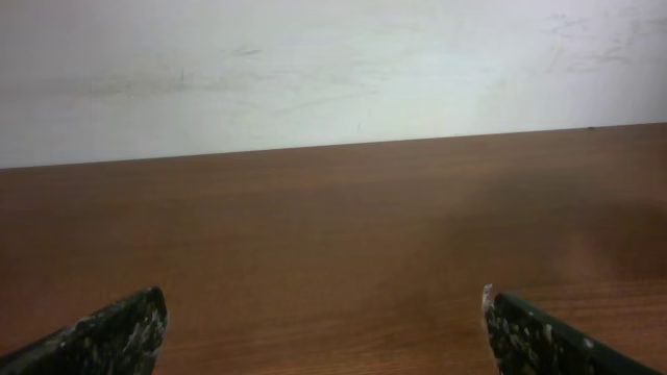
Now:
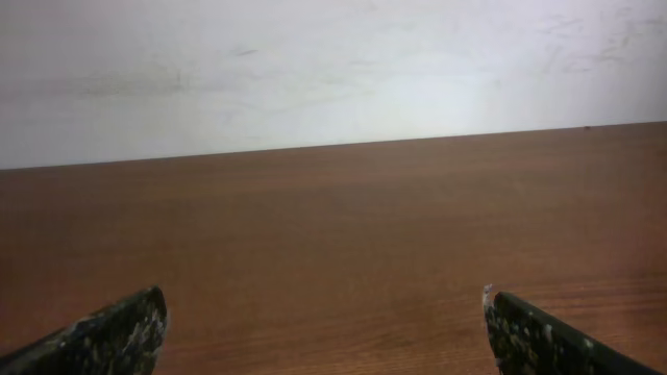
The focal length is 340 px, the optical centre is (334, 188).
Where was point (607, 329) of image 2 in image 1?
[610, 331]
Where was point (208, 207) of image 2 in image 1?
[211, 207]
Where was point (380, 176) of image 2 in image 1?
[383, 176]
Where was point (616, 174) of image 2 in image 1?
[620, 175]
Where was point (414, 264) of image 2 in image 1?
[417, 264]
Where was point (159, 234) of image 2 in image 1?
[162, 233]
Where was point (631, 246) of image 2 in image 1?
[635, 248]
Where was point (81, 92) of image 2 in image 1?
[85, 91]
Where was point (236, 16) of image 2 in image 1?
[239, 15]
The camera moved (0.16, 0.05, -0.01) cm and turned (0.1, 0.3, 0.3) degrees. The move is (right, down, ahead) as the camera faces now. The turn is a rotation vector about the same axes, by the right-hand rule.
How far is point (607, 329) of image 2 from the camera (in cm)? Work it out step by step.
Match in image 1: (610, 331)
Lens distortion: small
Corrected for the turn = (610, 331) rotated by (-0.1, -0.3, -0.3) degrees = (608, 330)
Parallax in x = 608 − 607 = 1 px, too small to triangulate
Depth by eye ≈ 28.0 cm
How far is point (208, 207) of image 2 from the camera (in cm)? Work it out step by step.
Match in image 1: (211, 207)
Lens distortion: small
Corrected for the turn = (211, 207) rotated by (-0.1, -0.3, -0.3) degrees = (209, 208)
Parallax in x = 209 − 208 = 1 px, too small to triangulate
Depth by eye ≈ 46.1 cm
